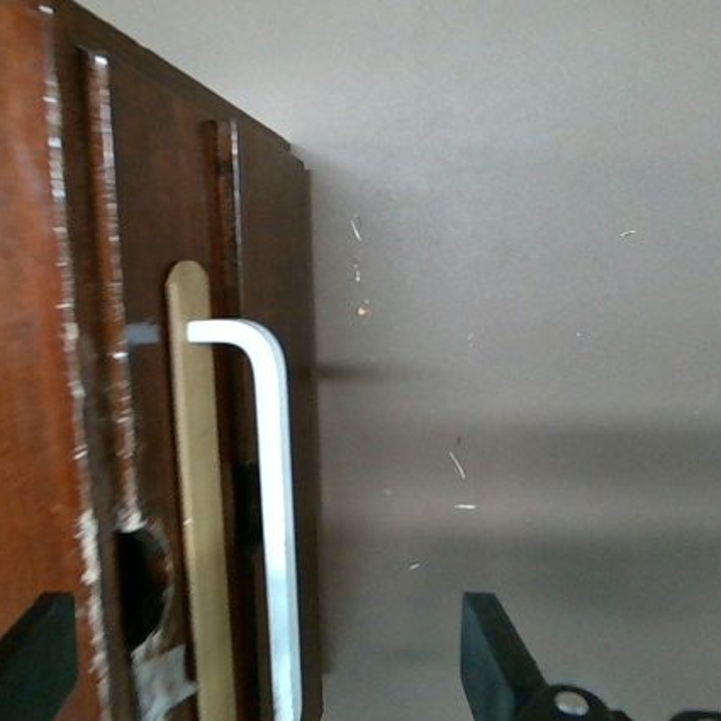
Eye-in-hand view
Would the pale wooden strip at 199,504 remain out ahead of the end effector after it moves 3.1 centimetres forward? yes
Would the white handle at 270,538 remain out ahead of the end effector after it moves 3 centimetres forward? yes
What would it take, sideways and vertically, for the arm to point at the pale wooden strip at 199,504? Roughly 2.7 centimetres left and 0.9 centimetres up.
